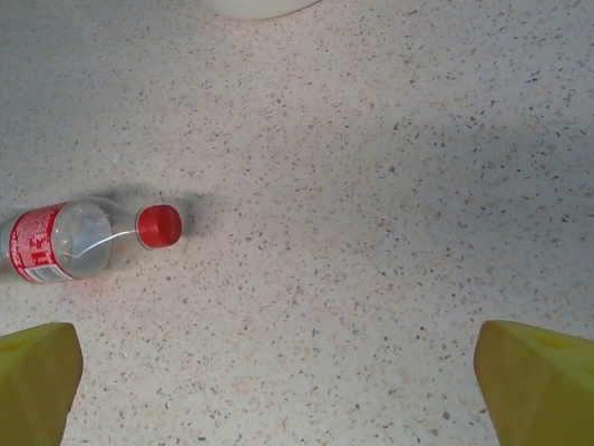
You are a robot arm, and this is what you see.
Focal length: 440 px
Should the TCP slide left or right to align with the red cap? Answer in a sentence. Answer: The red cap lies to the gripper's left.
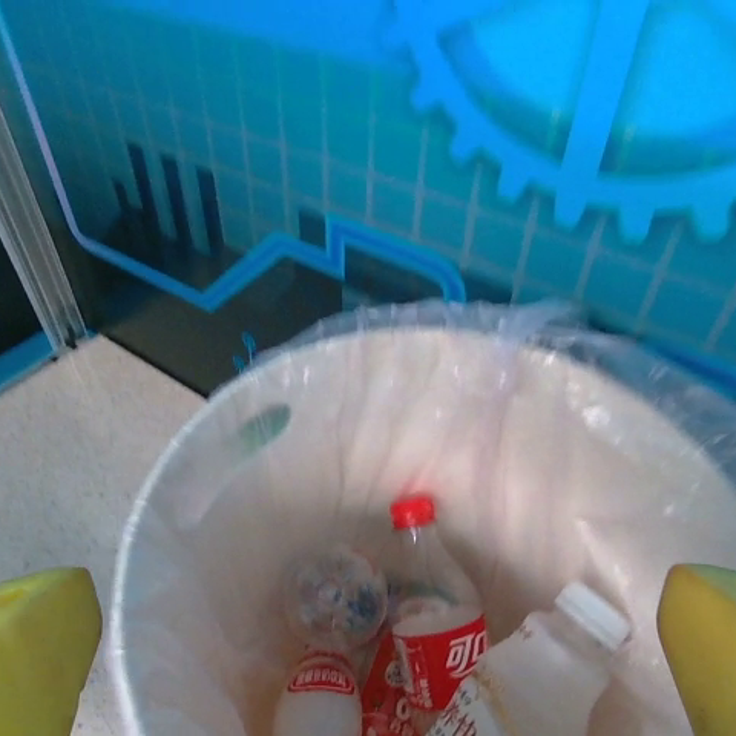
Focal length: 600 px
Should the TCP slide left or right to align with the red cap? Answer in a sentence. Answer: The red cap lies to the gripper's right.
